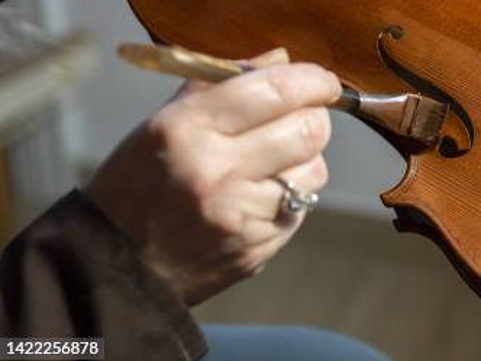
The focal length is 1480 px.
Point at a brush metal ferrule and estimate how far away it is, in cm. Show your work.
Position in the image: (381, 109)
Opposite edges: (339, 99), (415, 116)
Apparent size = √((415 − 339)² + (116 − 99)²) = 78 px
True size ≈ 3.8 cm
Distance from the camera = focal length × true size / apparent size = 1480 × 3.8 / 78 = 72.1 cm
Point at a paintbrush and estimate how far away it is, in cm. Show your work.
Position in the image: (349, 102)
Opposite edges: (118, 47), (442, 122)
Apparent size = √((442 − 118)² + (122 − 47)²) = 333 px
True size ≈ 16.1 cm
Distance from the camera = focal length × true size / apparent size = 1480 × 16.1 / 333 = 71.6 cm
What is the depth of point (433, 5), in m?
0.777
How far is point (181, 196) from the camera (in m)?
0.611
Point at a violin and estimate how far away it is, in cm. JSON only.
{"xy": [458, 34], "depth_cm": 76.4}
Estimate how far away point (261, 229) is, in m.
0.635
